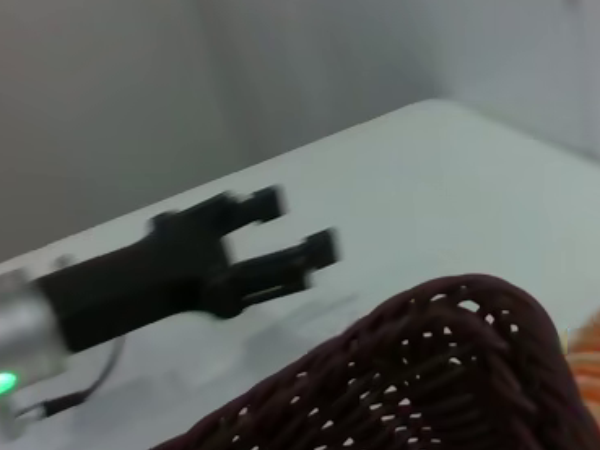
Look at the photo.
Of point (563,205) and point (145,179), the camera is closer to point (563,205).
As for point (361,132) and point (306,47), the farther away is point (306,47).
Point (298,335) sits 66 centimetres from the camera.
